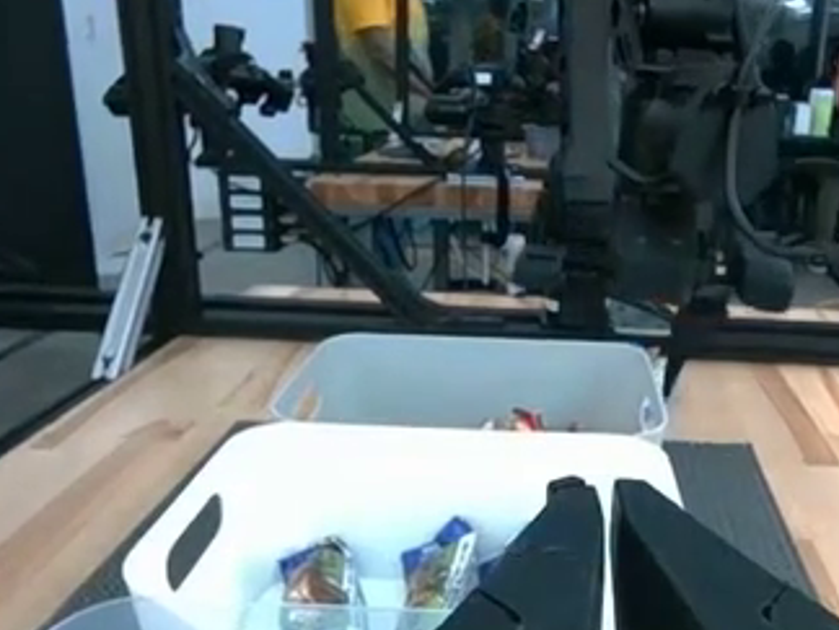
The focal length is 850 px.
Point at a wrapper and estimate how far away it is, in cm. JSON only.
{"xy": [324, 623], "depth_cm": 34.0}
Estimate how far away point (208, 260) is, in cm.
92.9
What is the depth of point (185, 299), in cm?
74.9
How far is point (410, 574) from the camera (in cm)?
40.3
